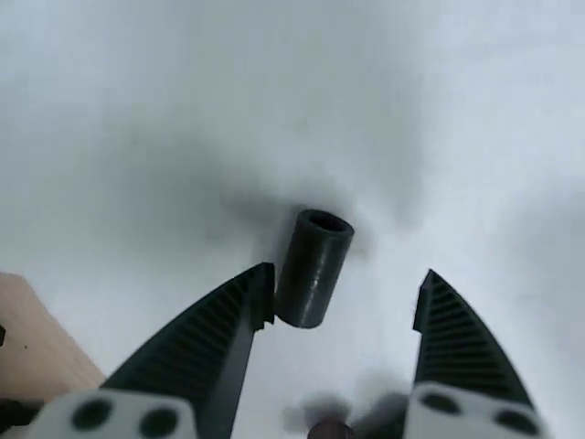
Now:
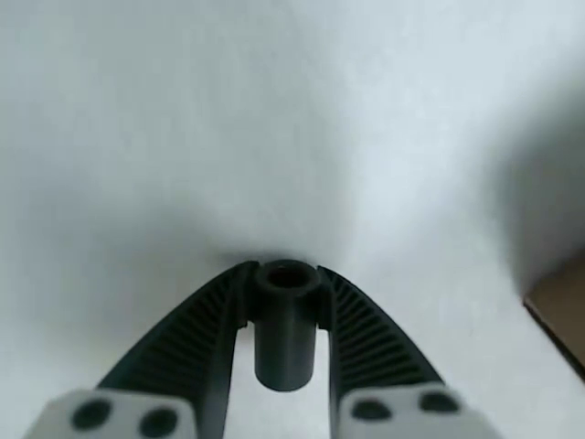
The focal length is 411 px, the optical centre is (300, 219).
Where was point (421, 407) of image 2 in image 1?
on the gripper
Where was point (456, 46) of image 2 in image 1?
out of view
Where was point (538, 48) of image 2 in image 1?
out of view
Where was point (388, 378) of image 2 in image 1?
on the gripper
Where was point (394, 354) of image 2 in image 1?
on the gripper
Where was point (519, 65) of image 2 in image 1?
out of view
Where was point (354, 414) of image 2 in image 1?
on the gripper
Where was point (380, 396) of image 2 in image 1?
on the gripper
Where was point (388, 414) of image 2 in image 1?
on the gripper
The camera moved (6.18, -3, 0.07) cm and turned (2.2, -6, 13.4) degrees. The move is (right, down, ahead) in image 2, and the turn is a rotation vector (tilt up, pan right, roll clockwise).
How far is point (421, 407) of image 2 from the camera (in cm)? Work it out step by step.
Match in image 1: it moves with the camera, so can't triangulate
Estimated depth ~ 7.5 cm
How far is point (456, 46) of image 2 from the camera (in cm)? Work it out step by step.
Match in image 1: out of view, so can't triangulate
Estimated depth ~ 12.7 cm
